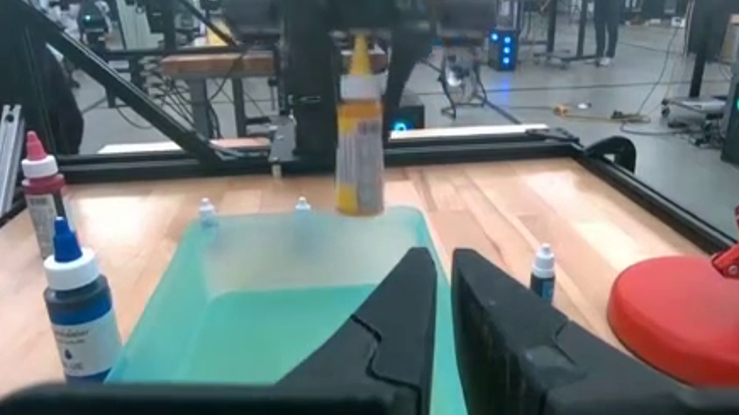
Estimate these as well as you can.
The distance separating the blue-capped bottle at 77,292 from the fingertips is 241 mm.
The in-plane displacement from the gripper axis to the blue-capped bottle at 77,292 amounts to 170 mm to the left and 87 mm down.
